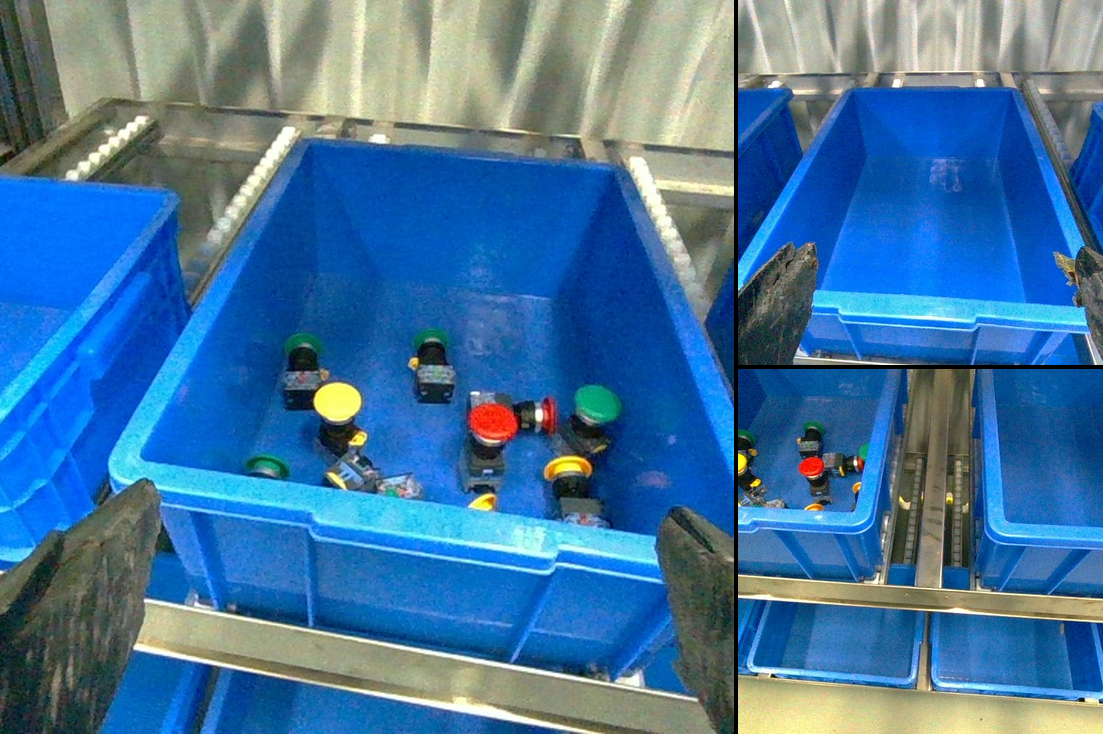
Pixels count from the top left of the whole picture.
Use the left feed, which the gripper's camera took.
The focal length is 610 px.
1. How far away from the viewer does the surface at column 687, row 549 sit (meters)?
0.092
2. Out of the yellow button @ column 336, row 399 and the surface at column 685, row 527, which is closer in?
surface at column 685, row 527
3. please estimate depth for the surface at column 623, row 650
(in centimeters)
38.1
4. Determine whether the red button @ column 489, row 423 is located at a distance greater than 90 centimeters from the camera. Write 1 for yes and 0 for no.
0
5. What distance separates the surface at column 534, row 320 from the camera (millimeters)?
710
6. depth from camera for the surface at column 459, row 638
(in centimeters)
40.7
